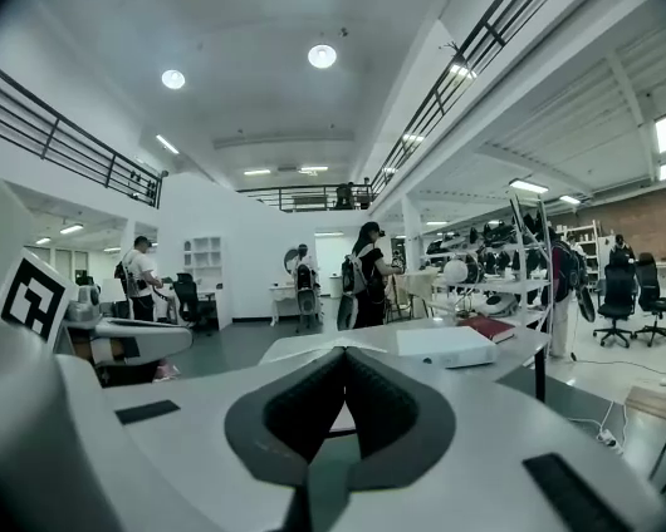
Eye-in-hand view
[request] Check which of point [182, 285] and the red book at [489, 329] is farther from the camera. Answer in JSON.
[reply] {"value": "point [182, 285]"}
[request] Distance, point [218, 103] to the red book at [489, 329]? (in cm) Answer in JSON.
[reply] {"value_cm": 724}
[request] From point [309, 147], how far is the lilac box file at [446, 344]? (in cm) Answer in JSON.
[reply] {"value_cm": 810}
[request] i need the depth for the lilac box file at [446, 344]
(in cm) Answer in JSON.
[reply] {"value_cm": 57}
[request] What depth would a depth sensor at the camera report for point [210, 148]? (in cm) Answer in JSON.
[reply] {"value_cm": 600}
